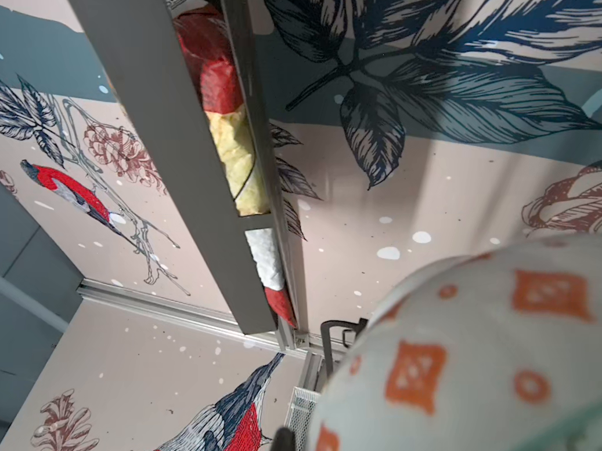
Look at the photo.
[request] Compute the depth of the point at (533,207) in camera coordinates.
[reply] Around 39.3 cm.
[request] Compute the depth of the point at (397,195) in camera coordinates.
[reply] Around 44.5 cm.
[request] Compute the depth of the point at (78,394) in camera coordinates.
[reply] Around 84.7 cm.
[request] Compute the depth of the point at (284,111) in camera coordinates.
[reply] Around 40.1 cm.
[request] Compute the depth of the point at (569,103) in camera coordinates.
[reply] Around 30.3 cm.
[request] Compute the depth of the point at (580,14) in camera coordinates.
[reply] Around 25.5 cm.
